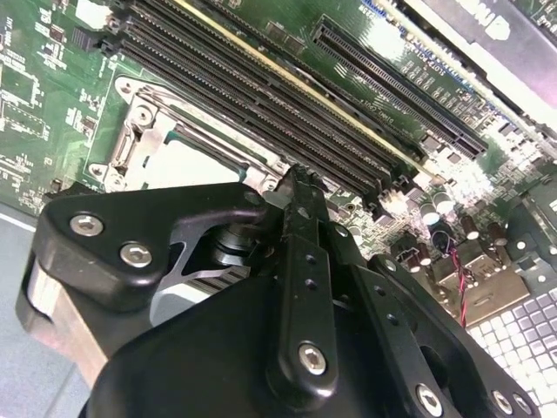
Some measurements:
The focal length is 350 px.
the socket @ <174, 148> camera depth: 6.5 inches
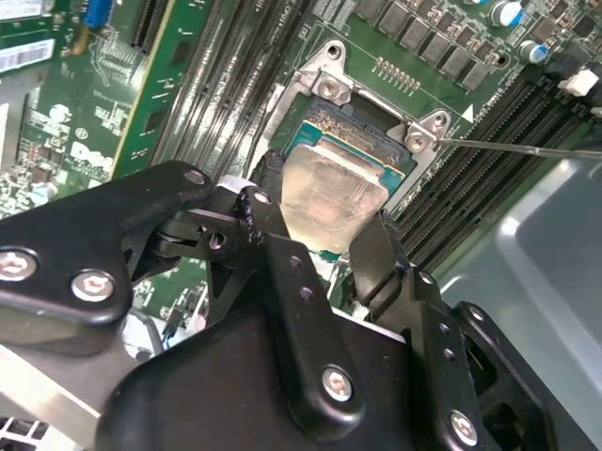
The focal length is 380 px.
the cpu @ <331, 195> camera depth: 5.7 inches
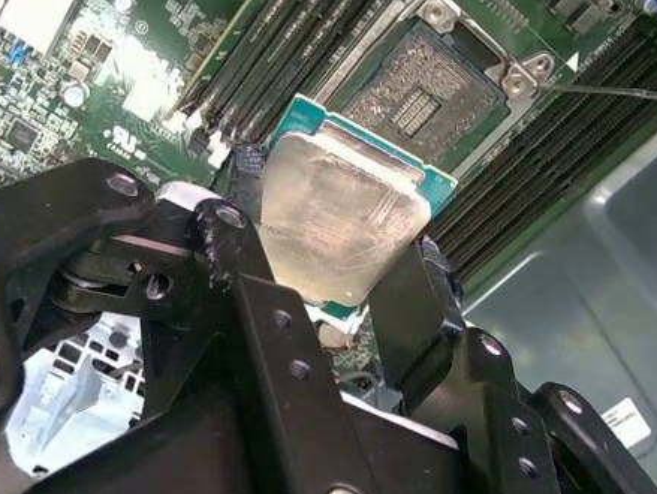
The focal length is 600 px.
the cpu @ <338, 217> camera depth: 5.7 inches
